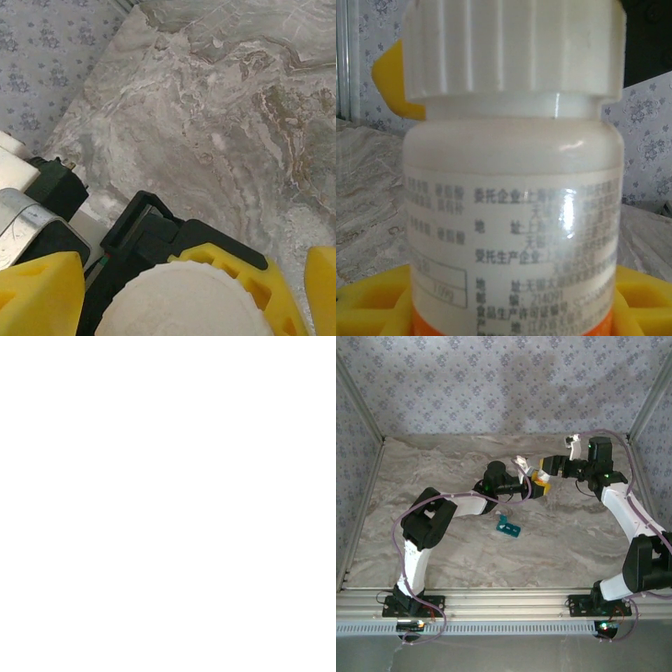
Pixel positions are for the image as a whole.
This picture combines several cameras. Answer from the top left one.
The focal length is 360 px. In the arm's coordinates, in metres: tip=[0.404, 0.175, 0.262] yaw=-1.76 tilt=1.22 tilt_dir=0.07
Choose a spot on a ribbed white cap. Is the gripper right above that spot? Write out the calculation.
Ribbed white cap: pixel (184, 309)
Going straight down, the gripper lands at: (193, 266)
Gap right in the picture: about 0.001 m
Gap up in the picture: about -0.012 m
Picture right, in the arm's axes = (cos(yaw), sin(yaw)) = (cos(-1.76), sin(-1.76)) = (-0.188, -0.982)
Picture up, in the arm's axes = (-sin(yaw), cos(yaw)) = (0.982, -0.188)
Move = gap right * picture right + gap up * picture up = 0.001 * (-0.188, -0.982) + (-0.012) * (0.982, -0.188) = (-0.012, 0.001) m
New position = tip + move = (0.404, 0.175) + (-0.012, 0.001) = (0.392, 0.176) m
Distance to move = sqrt((-0.012)^2 + 0.001^2) = 0.012 m
Lined up (within 0.02 m)? 0.012 < 0.02, so yes
